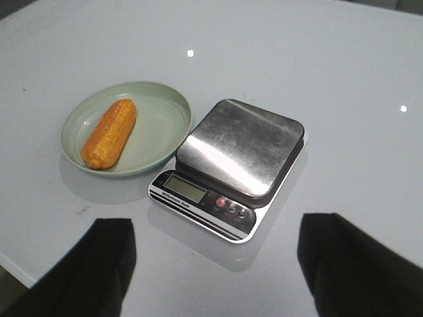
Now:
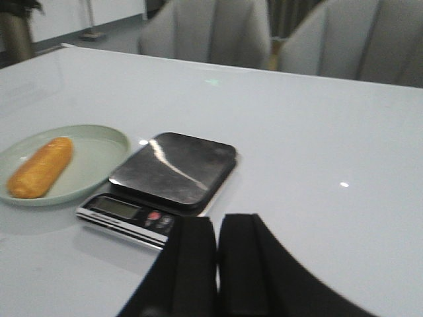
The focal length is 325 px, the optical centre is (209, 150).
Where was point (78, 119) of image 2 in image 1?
[135, 69]
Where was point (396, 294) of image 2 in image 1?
out of view
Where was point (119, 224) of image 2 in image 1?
[188, 207]
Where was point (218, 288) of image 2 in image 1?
on the gripper
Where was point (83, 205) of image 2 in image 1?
[153, 182]
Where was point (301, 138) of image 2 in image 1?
[375, 106]
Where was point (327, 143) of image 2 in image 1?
[404, 115]
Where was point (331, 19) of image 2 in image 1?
out of view
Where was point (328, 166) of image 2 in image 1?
[403, 147]
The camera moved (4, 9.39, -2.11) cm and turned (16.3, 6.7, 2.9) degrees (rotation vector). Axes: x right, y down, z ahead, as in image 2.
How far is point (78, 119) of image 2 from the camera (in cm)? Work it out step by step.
Same point in image 1: (135, 69)
Lens distortion: small
Corrected for the turn = (135, 69) rotated by (-16.3, -6.7, -2.9) degrees = (95, 167)
Disparity in y = 167 - 119 = 48 px
Pixels from centre = 167 - 150 = 17 px
Depth = (focal length × move down - pixels from centre × move ahead) / disparity = (325 × 9.39 - 17 × (-2.11)) / 48 = (3051.75 - (-35.87)) / 48 = 3087.62 / 48 = 64.3 cm
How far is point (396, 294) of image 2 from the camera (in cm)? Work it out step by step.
Same point in image 1: out of view, so can't triangulate
Depth ≈ 31.7 cm
